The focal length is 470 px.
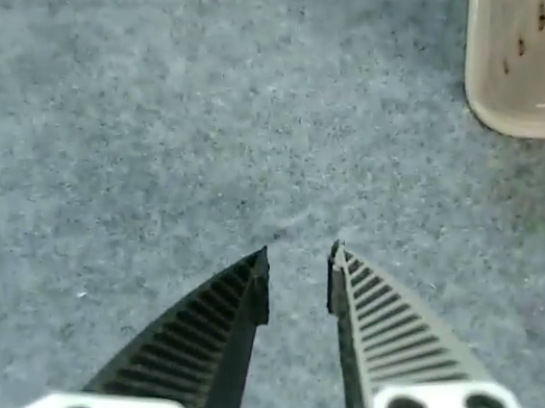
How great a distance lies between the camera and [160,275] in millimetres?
174

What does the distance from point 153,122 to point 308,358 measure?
102mm

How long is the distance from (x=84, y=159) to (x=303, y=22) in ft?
0.319

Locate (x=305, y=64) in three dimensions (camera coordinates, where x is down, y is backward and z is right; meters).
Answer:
(-0.050, -0.166, 0.012)

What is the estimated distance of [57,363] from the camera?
0.596 feet

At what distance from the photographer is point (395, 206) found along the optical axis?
156mm

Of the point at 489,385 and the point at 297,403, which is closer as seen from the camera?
the point at 489,385

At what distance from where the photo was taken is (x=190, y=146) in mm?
174

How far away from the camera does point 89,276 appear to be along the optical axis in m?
0.181

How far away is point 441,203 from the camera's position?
0.153 m

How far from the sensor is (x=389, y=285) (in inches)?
4.20

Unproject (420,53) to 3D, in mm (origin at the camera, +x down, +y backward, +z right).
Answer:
(-51, -157, 50)

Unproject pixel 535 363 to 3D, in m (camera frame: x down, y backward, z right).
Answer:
(0.050, -0.144, 0.081)

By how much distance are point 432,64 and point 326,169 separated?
0.165 feet

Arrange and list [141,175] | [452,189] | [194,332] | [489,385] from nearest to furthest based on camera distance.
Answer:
[489,385] → [194,332] → [452,189] → [141,175]

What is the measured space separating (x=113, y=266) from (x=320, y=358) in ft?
0.272

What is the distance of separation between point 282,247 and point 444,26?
0.093 metres

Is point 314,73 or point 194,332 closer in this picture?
point 194,332

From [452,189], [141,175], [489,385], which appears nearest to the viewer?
[489,385]

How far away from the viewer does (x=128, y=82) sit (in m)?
0.181

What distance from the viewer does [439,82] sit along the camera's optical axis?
0.155m

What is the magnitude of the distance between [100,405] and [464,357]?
6.2cm

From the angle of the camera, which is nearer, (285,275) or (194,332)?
(194,332)
